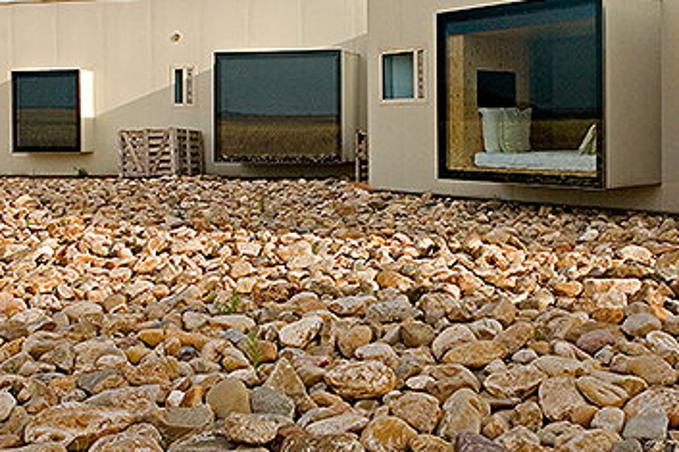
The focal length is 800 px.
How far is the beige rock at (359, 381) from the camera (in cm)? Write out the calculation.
Endpoints: (325, 381), (395, 377)
Real span: about 26.2 cm
Apparent span = sqrt((395 - 325)^2 + (381 - 377)^2) = 70 px
Distance = focal length * real span / apparent span = 800 * 26.2 / 70 = 299.4 cm
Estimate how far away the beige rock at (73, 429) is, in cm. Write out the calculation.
Endpoints: (25, 425), (130, 425)
Real span: about 34.0 cm
Apparent span = 130 - 25 = 105 px
Distance = focal length * real span / apparent span = 800 * 34.0 / 105 = 259.0 cm
